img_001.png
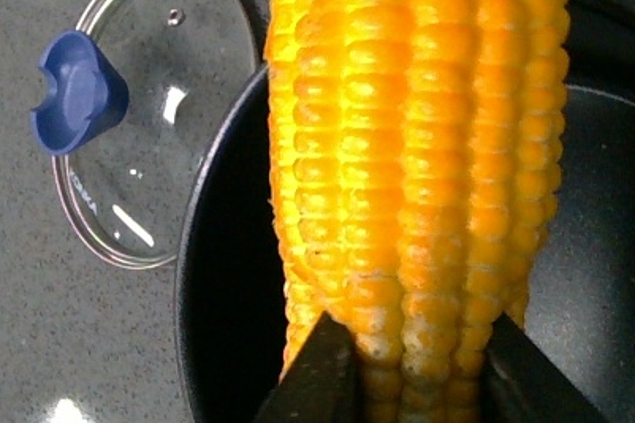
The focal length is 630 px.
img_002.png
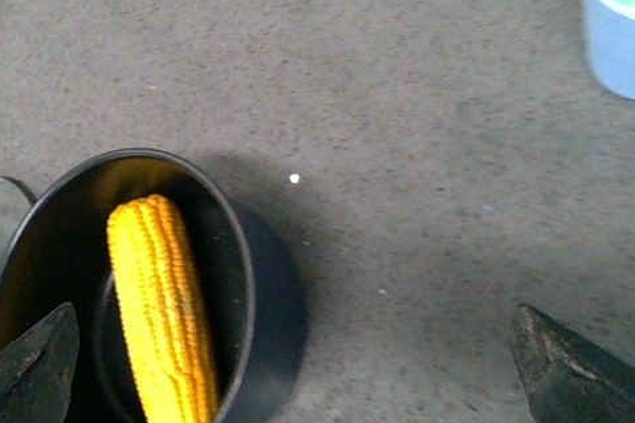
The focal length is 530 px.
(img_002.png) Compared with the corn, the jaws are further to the right in the image.
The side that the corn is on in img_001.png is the right.
